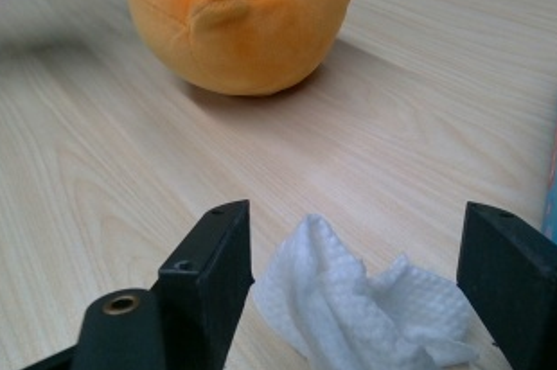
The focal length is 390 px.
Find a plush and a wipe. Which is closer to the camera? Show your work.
Plush: pixel (243, 36), depth ~ 20.9 cm
Wipe: pixel (374, 329), depth ~ 10.9 cm
Depths: 10.9 < 20.9
Answer: wipe
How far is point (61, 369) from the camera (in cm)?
6.2
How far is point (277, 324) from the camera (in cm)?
14.4
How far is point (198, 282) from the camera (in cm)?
6.8
